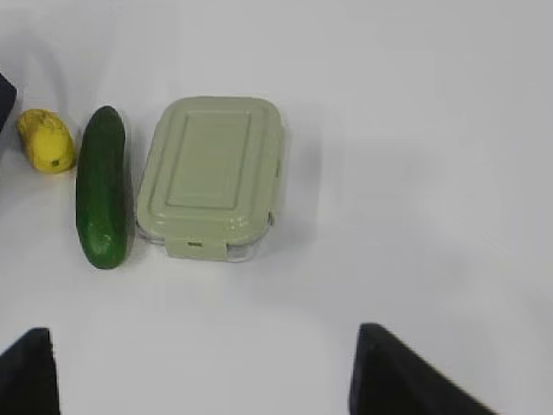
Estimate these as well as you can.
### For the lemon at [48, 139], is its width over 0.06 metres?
no

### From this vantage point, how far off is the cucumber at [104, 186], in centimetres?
The cucumber at [104, 186] sits about 47.3 centimetres away.

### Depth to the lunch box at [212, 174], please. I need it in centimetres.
I'd say 43.9 centimetres.

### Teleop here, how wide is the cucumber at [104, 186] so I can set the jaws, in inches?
My estimate is 1.7 inches.

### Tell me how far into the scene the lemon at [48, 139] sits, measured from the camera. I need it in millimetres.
I'd say 511 millimetres.

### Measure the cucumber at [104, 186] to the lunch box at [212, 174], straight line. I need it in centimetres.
Just about 9.3 centimetres.

